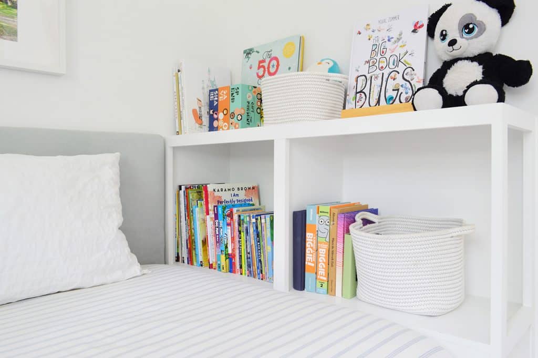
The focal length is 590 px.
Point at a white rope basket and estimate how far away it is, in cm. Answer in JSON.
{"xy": [410, 263], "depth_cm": 151.4}
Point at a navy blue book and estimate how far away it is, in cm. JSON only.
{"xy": [298, 248], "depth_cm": 175.9}
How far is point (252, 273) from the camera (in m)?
1.927
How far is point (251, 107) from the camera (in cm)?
208.4
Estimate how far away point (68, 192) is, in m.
1.677
